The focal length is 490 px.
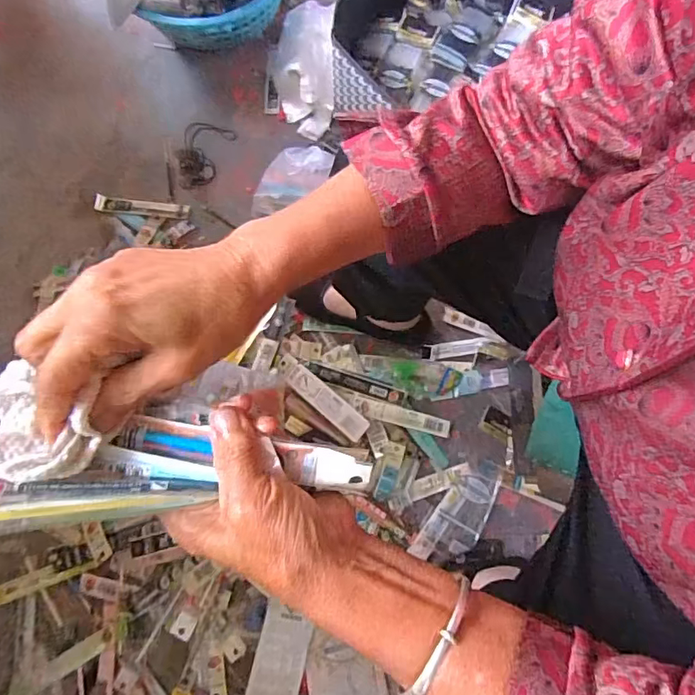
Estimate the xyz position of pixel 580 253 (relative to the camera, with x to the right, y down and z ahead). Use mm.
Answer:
(133, -54, 265)

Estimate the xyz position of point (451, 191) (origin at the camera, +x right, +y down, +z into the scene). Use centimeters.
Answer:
(6.4, -9.4, 28.4)

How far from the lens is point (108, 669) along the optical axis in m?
0.75

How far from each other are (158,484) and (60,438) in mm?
51

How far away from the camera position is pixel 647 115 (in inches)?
8.05

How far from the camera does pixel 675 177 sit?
0.601ft

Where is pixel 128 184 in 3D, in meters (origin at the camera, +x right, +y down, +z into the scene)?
(-0.379, -0.293, 0.896)

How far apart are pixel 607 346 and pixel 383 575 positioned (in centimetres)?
16.8

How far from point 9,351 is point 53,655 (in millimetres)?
470

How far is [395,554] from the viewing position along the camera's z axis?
276 mm

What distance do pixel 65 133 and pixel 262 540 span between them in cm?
96.9

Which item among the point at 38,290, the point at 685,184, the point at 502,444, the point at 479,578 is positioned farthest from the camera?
the point at 38,290

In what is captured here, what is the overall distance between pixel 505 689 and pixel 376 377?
0.54 meters

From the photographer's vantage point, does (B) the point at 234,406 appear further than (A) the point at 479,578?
No

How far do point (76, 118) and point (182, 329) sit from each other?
92.1cm

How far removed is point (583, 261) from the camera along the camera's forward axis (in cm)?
26.2

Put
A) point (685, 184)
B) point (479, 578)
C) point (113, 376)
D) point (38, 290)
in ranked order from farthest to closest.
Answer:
point (38, 290), point (479, 578), point (113, 376), point (685, 184)

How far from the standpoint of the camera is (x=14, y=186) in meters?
0.96

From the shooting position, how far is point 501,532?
0.70 meters

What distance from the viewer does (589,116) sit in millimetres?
231

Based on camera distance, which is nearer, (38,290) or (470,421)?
(470,421)

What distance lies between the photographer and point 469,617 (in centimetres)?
25.8
